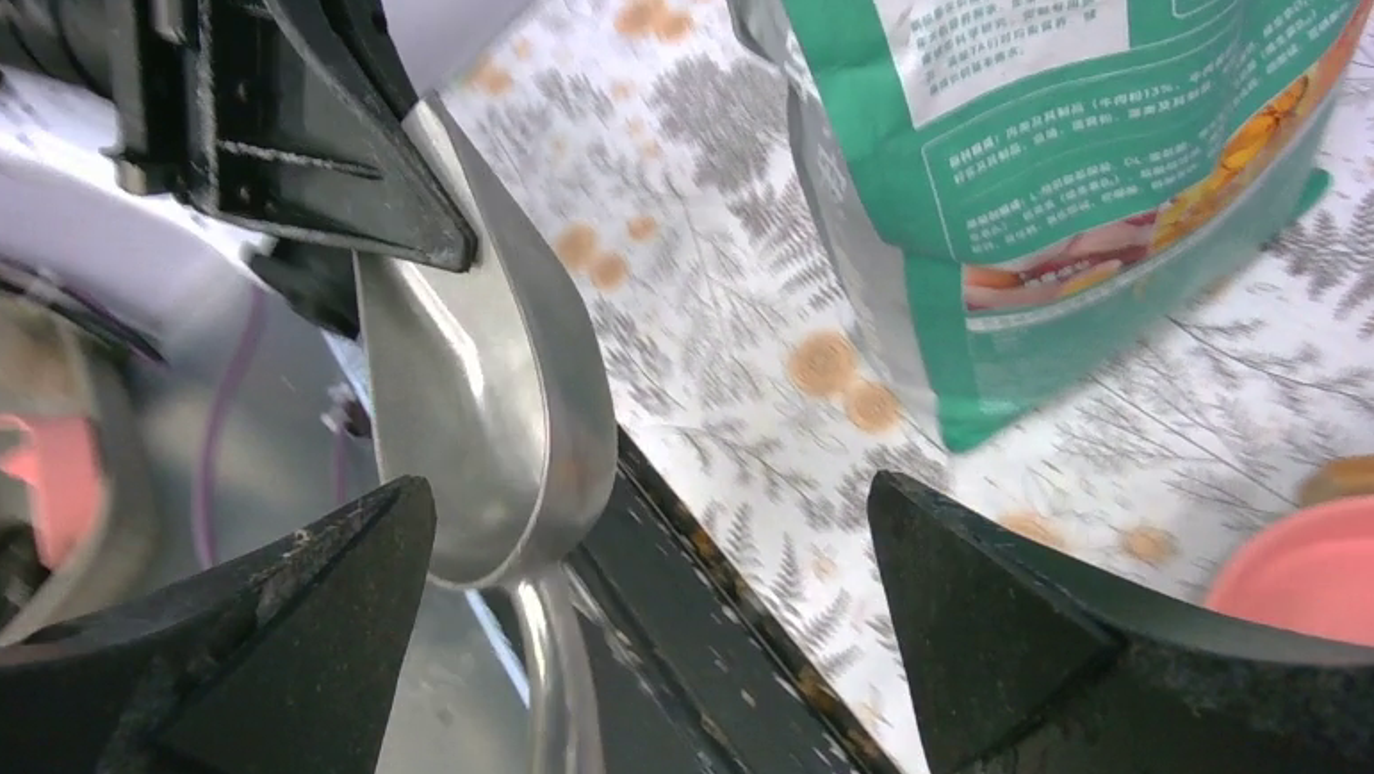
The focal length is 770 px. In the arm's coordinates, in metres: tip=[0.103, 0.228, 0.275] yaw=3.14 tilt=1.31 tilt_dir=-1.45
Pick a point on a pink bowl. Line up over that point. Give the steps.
Pink bowl: pixel (1310, 580)
Where the gripper would land: (894, 634)
Gap right in the image ≈ 0.163 m
Gap up in the image ≈ 0.008 m
Image right, in the arm's axes = (cos(yaw), sin(yaw)) = (cos(3.14), sin(3.14)) = (-1.000, 0.002)
Image up, in the arm's axes = (-sin(yaw), cos(yaw)) = (-0.002, -1.000)
Move = gap right × image right + gap up × image up = 0.163 × (-1.000, 0.002) + 0.008 × (-0.002, -1.000) = (-0.163, -0.008) m
Goal = tip + move = (0.103, 0.228) + (-0.163, -0.008) = (-0.060, 0.220) m
Length of the move = √((-0.163)² + (-0.008)²) = 0.163 m
Lined up to begin with (within 0.02 m)? 0.163 ≥ 0.02, so no
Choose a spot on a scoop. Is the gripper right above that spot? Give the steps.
Scoop: pixel (492, 411)
Where the gripper would land: (894, 634)
Gap right in the image ≈ -0.078 m
Gap up in the image ≈ 0.049 m
Image right, in the arm's axes = (cos(yaw), sin(yaw)) = (cos(3.14), sin(3.14)) = (-1.000, 0.002)
Image up, in the arm's axes = (-sin(yaw), cos(yaw)) = (-0.002, -1.000)
Move = gap right × image right + gap up × image up = -0.078 × (-1.000, 0.002) + 0.049 × (-0.002, -1.000) = (0.078, -0.049) m
Goal = tip + move = (0.103, 0.228) + (0.078, -0.049) = (0.181, 0.179) m
Length of the move = √(0.078² + (-0.049)²) = 0.092 m
Lined up (within 0.02 m)? 0.092 ≥ 0.02, so no
